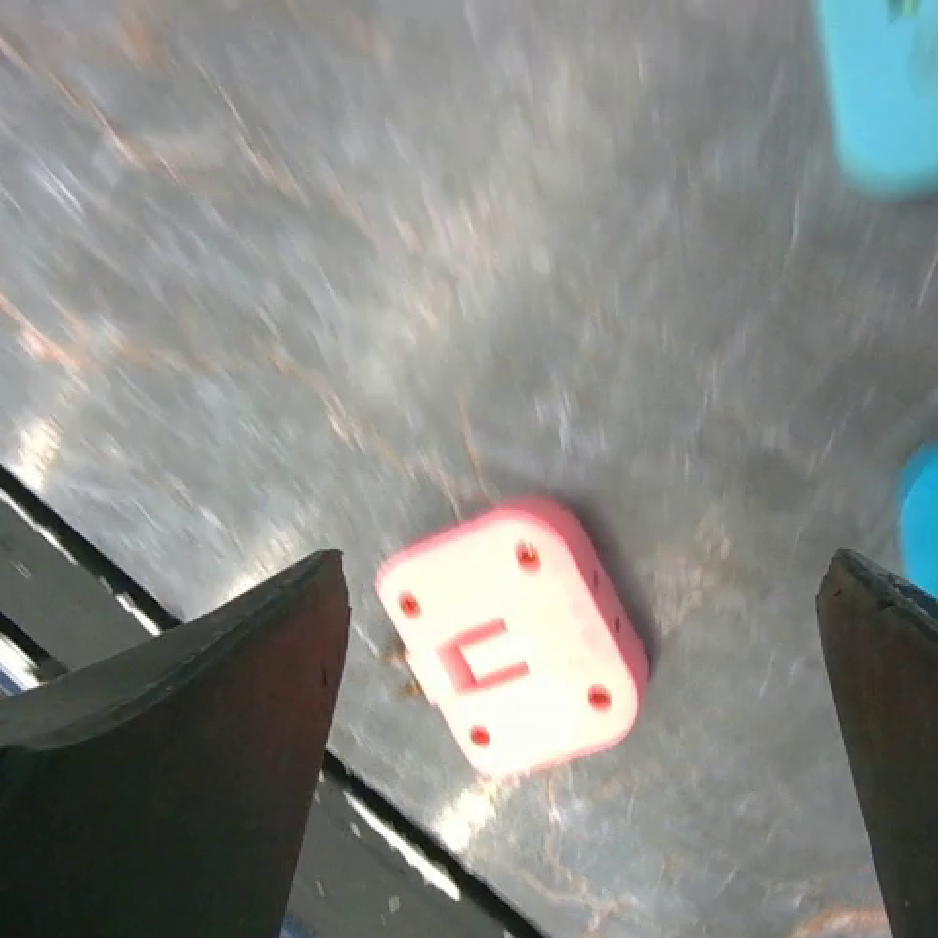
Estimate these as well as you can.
left or right from the fingertips to the pink socket @ (501, 596) - Left
the pink socket @ (501, 596) forward offset from the fingertips along the tool axis - 2.6cm
